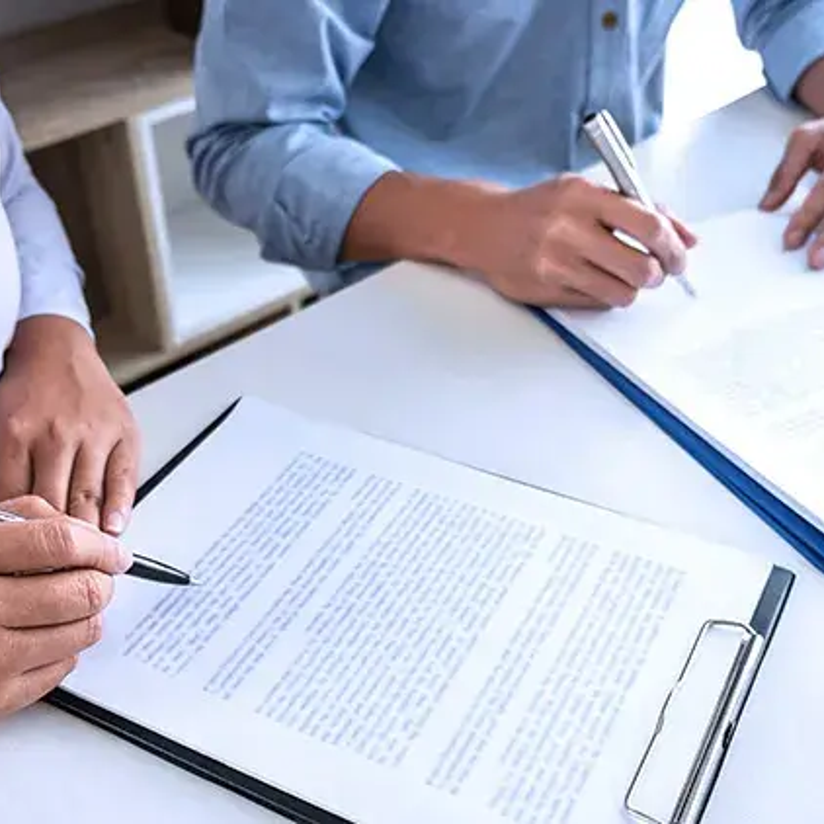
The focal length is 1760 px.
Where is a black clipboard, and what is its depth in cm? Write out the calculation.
Pixel: (325, 817)
Opposite edges: (43, 700), (746, 700)
Apparent size = 746 - 43 = 703 px
True size ≈ 29.4 cm
Distance = focal length * true size / apparent size = 1760 * 29.4 / 703 = 73.6 cm
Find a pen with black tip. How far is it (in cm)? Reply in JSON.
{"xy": [0, 516], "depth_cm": 77.9}
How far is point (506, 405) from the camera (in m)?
0.93
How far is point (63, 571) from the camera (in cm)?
75.4
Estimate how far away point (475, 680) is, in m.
0.76
